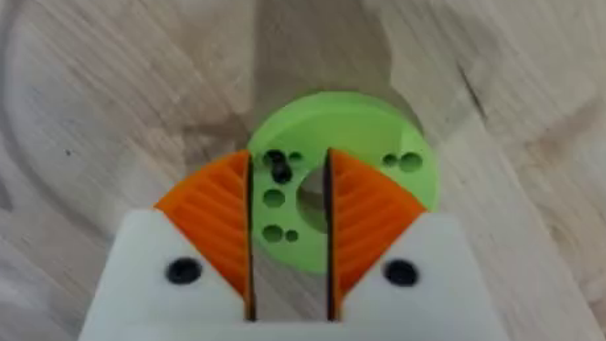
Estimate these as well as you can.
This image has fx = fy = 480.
the spot at (560, 172) distance from viewpoint - 240 mm
less depth (the spot at (519, 79) vs the spot at (79, 304)) - the spot at (519, 79)
the spot at (293, 259) camera distance - 230 mm
depth reading for the spot at (44, 172) - 221 mm
the spot at (358, 163) camera depth - 184 mm
